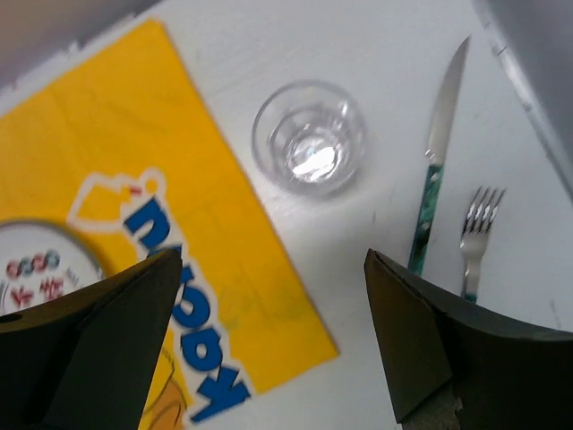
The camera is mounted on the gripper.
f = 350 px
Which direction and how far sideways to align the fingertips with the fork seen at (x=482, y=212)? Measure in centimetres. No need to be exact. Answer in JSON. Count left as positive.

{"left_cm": -19}

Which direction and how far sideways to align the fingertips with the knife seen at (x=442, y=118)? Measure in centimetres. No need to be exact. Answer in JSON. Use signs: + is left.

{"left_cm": -15}

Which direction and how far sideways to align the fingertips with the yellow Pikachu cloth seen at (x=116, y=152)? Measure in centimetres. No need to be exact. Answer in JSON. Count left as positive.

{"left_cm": 17}

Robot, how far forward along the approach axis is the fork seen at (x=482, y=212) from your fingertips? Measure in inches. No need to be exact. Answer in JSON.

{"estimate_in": 5}

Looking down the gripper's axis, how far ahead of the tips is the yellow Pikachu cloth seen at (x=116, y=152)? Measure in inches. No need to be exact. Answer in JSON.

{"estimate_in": 8}

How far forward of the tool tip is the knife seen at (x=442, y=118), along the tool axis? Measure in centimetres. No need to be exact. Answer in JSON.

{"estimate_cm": 20}

